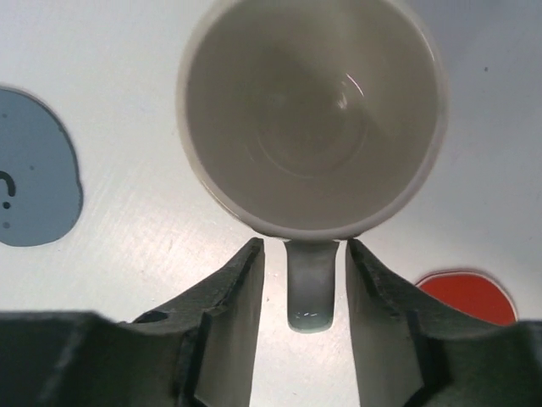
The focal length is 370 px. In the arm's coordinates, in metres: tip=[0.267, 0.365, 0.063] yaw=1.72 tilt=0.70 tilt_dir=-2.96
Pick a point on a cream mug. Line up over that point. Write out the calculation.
Cream mug: pixel (312, 85)
Going straight down, the gripper lands at: (305, 245)
Offset right in the image ~ 0.003 m
Offset up in the image ~ 0.067 m
Image right, in the arm's axes = (cos(yaw), sin(yaw)) = (cos(1.72), sin(1.72)) = (-0.149, 0.989)
Image up, in the arm's axes = (-sin(yaw), cos(yaw)) = (-0.989, -0.149)
Move = offset right * image right + offset up * image up = 0.003 * (-0.149, 0.989) + 0.067 * (-0.989, -0.149) = (-0.067, -0.007) m
Goal = tip + move = (0.267, 0.365) + (-0.067, -0.007) = (0.200, 0.358) m
Length of the move = sqrt((-0.067)**2 + (-0.007)**2) = 0.067 m
Lined up to begin with (within 0.02 m)? 0.067 >= 0.02, so no
